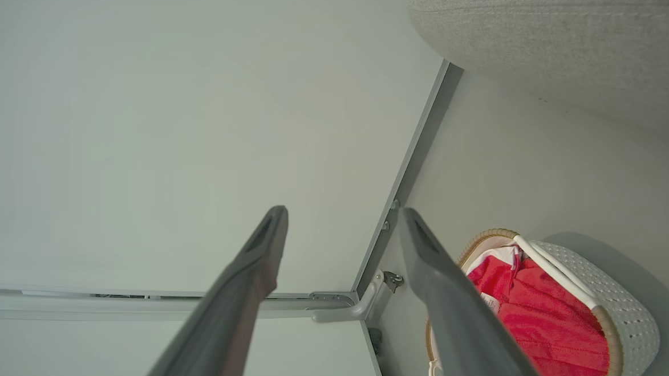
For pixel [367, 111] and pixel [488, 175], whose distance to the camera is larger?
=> pixel [367, 111]
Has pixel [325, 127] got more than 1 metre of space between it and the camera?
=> nope
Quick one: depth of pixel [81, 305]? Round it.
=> 0.71 metres
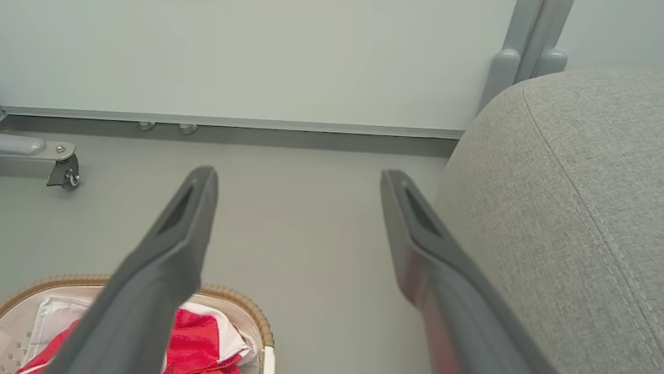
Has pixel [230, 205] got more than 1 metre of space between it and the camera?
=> nope
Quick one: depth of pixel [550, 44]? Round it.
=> 0.63 metres
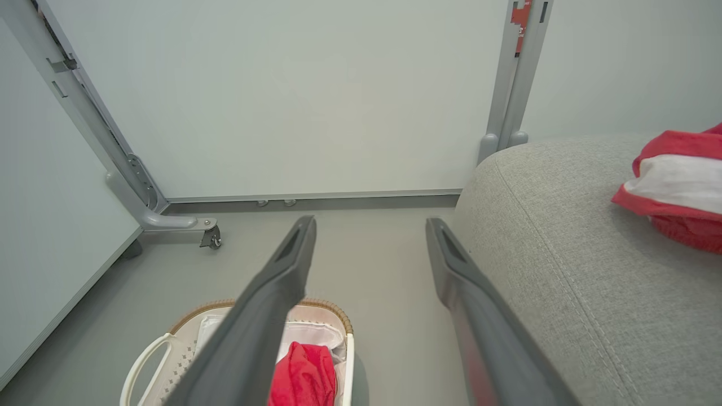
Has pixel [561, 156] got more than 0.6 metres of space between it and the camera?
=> nope
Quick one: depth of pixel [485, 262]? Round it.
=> 0.33 metres
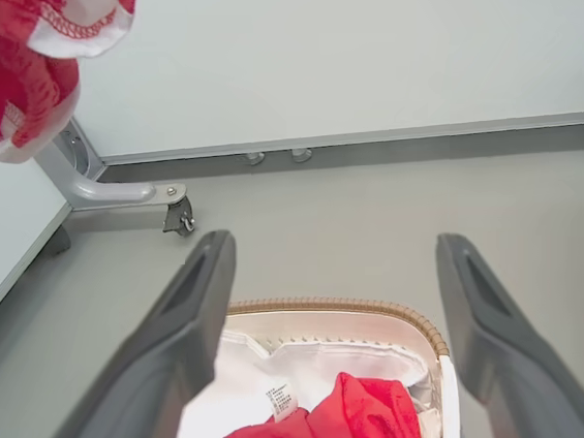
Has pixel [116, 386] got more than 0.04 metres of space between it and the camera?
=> yep
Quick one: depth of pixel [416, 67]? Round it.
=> 0.71 metres
